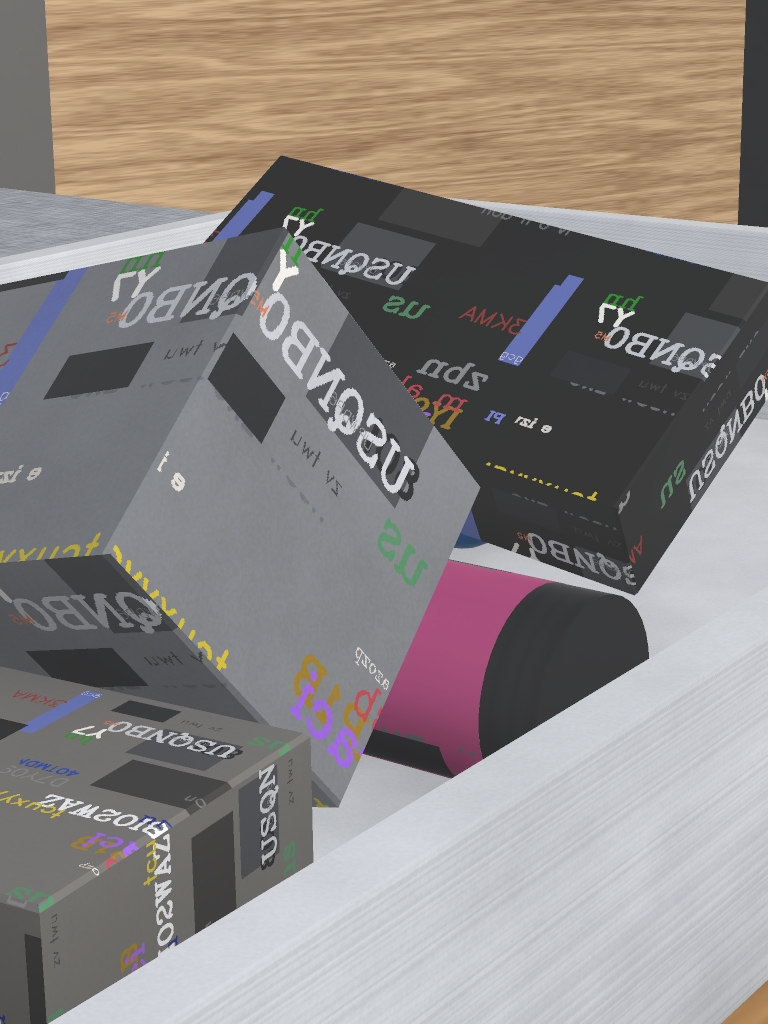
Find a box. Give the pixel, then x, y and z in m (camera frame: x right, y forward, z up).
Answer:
(539, 359), at (0.043, 0.579, 0.042)

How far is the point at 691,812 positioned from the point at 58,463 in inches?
4.87

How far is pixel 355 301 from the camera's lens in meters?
0.613

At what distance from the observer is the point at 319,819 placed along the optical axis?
18.59 inches

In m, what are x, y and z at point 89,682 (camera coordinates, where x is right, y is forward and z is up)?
(-0.051, 0.367, -0.030)

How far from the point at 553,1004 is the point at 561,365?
271 millimetres

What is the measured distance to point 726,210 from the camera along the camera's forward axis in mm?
5052

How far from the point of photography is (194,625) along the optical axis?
13.51 inches

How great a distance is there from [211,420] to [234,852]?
7.6 cm

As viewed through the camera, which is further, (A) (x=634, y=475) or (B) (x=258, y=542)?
(A) (x=634, y=475)

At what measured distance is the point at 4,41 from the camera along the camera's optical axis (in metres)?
2.013

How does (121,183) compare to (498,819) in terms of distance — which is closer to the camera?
(498,819)

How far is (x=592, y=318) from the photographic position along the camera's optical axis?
584mm

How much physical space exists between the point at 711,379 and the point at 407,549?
7.80 inches

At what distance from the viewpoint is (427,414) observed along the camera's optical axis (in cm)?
57.6

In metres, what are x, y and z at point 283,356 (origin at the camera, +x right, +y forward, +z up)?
(-0.017, 0.365, 0.027)

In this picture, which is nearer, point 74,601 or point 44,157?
point 74,601

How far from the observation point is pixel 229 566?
13.80 inches
